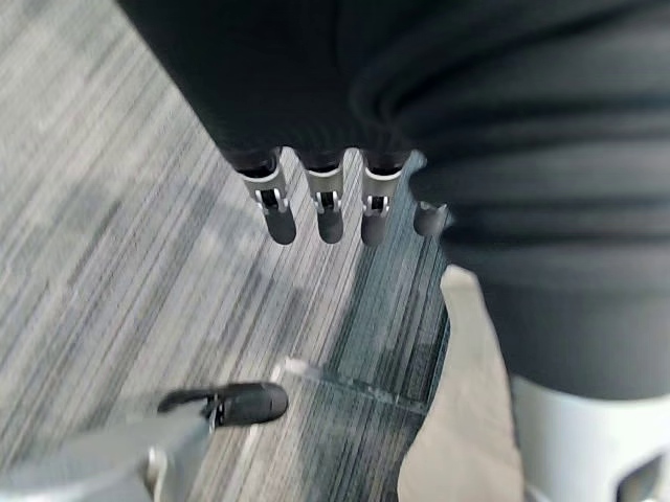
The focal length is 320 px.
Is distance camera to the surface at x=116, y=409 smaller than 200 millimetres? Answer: nope
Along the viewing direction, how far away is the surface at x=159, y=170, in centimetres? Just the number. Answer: 51.5
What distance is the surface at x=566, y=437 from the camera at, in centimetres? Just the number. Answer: 6.2
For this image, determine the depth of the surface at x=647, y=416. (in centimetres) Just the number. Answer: 5.7
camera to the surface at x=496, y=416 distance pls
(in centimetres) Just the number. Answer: 32.7
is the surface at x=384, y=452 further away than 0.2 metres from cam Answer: yep
